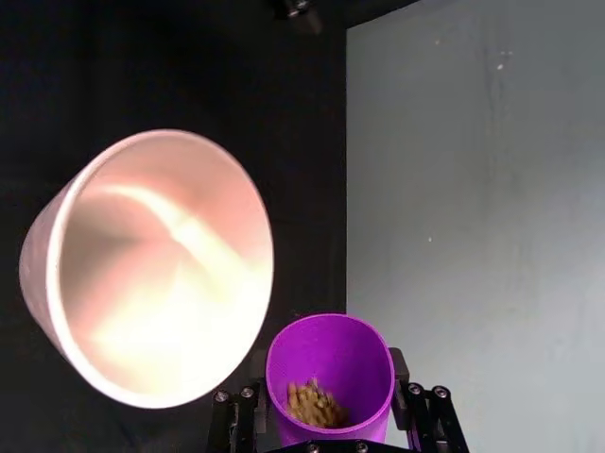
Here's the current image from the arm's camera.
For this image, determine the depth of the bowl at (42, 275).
139mm
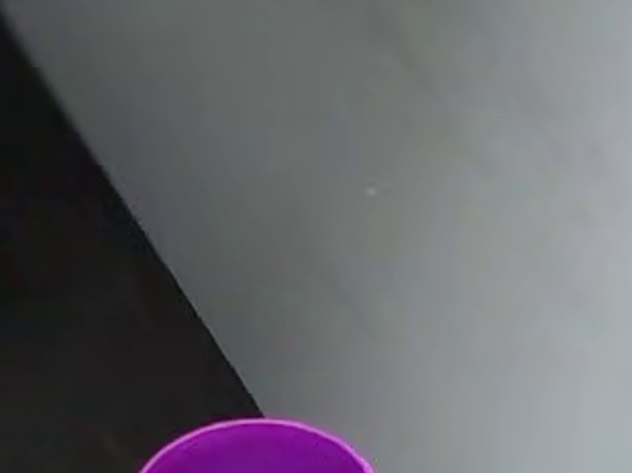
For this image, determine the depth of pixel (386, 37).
752mm
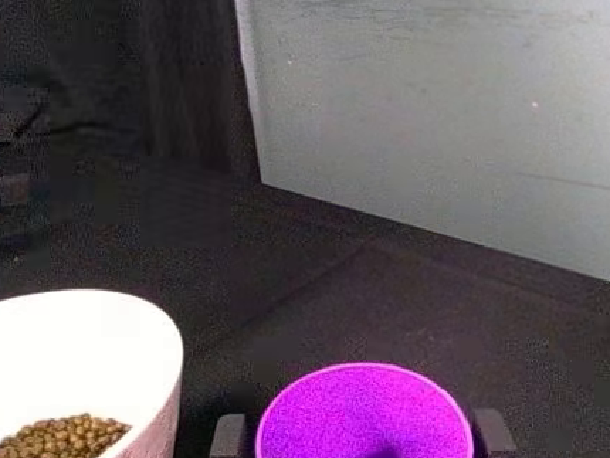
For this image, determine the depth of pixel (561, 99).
633mm
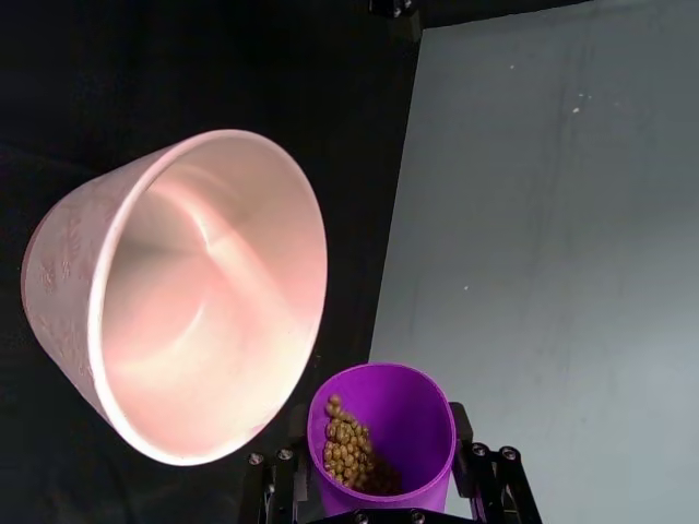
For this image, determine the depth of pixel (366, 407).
167mm
